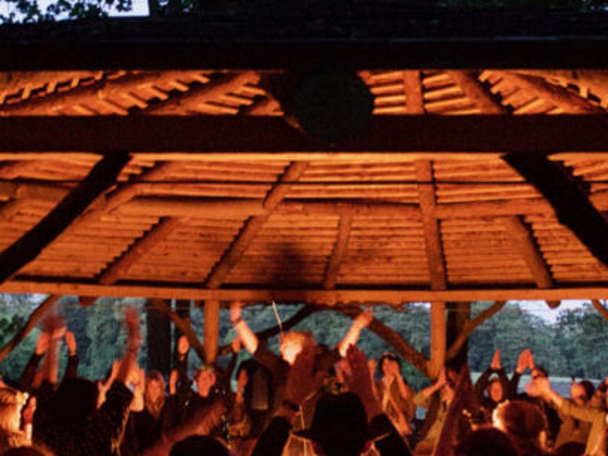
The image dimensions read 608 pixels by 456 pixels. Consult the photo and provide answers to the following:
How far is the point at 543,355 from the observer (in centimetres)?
5829

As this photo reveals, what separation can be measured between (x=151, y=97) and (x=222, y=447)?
4005mm

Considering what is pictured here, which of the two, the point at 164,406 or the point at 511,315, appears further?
the point at 511,315

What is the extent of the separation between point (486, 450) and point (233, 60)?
6.23ft

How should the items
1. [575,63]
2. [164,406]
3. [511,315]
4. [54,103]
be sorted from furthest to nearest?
1. [511,315]
2. [164,406]
3. [54,103]
4. [575,63]

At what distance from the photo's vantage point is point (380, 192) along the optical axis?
10.3 metres

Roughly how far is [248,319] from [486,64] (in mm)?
54122

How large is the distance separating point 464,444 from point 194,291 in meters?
8.01

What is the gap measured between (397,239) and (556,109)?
4.62 meters

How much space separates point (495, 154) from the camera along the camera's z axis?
492cm

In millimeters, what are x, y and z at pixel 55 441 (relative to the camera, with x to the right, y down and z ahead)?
(-1279, 1103, 5520)

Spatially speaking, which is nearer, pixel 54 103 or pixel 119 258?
pixel 54 103

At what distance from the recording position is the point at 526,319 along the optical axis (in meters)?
60.3

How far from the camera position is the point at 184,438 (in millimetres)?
4134

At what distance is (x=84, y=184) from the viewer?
512 cm

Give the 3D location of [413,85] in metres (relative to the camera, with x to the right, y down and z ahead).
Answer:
(0.76, -0.99, 7.45)

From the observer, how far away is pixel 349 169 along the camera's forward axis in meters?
9.57

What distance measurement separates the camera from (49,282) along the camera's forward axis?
1159 centimetres

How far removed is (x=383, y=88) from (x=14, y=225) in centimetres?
450

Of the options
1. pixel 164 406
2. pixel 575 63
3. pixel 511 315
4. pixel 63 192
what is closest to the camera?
pixel 575 63

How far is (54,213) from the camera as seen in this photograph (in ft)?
16.7

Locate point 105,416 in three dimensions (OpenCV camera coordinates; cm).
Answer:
(-105, 100, 567)

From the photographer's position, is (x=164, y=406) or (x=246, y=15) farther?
(x=164, y=406)
